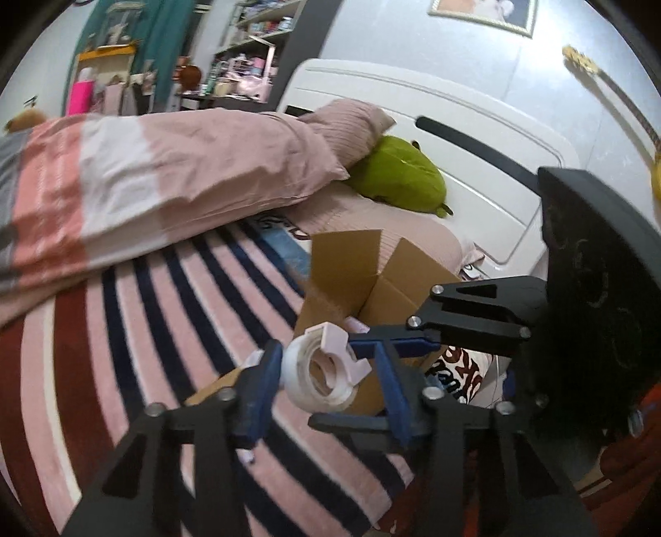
Can you see a green plush toy? Reply YES or NO.

YES

Estimate the camera's range to the white plastic cutter clip at 330,336. Give it in cm. Reply in plain English.

The depth of the white plastic cutter clip at 330,336 is 12.8 cm.

Give the pixel coordinates of a striped blanket.

144,314

is the camera less than 48 cm away from the white headboard at 475,136
Reply YES or NO.

NO

